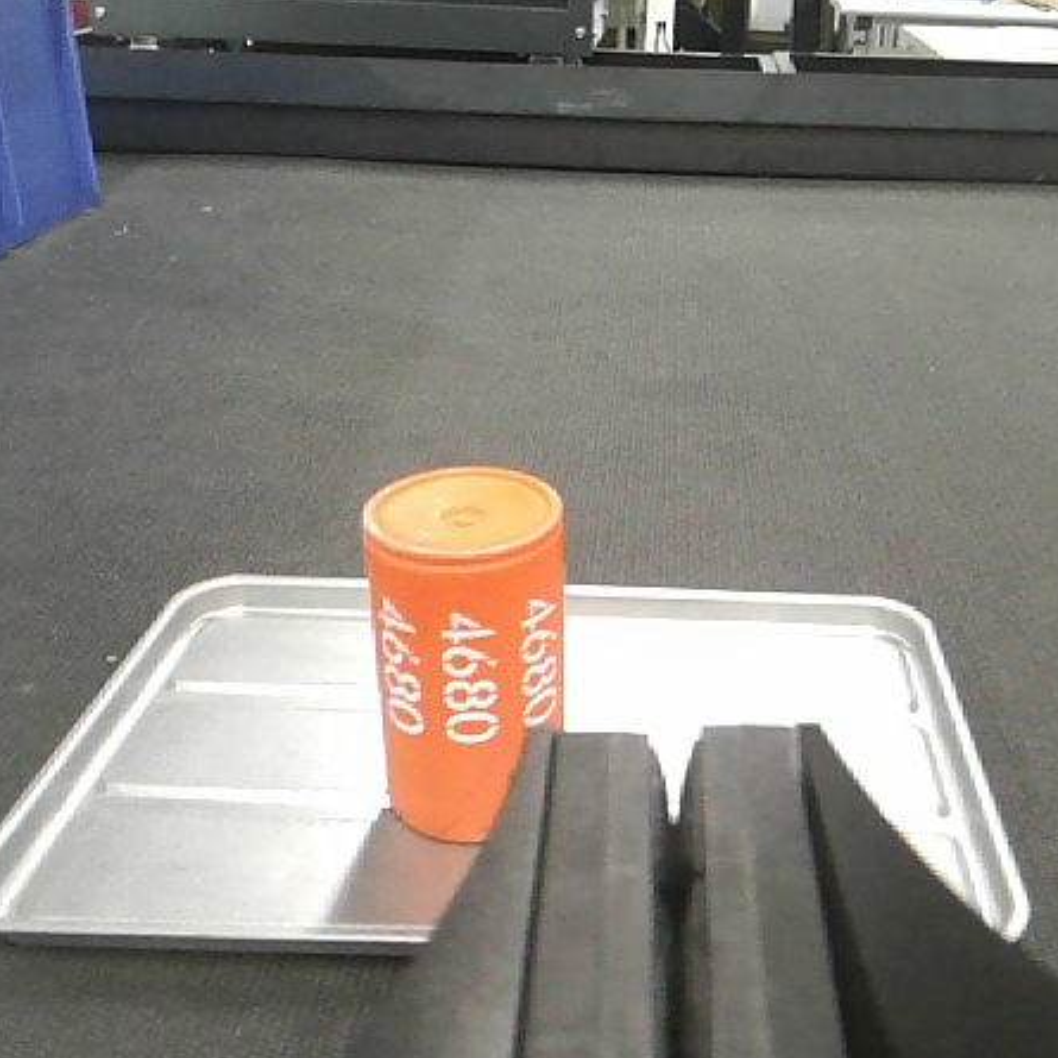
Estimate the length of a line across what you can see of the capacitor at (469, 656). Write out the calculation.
True size ≈ 4.4 cm
Edge pixels: (378, 663), (563, 649)
Size in the image = √((563 - 378)² + (663 - 649)²) = 186 px
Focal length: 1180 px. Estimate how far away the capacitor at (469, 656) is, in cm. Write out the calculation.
Distance = focal length · true size / size in the image = 1180 · 4.4 / 186 = 27.9 cm
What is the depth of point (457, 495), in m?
0.286
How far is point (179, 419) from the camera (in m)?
0.519
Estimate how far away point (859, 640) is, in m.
0.380
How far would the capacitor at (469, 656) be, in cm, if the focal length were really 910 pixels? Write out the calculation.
Distance = focal length · true size / size in the image = 910 · 4.4 / 186 = 21.5 cm
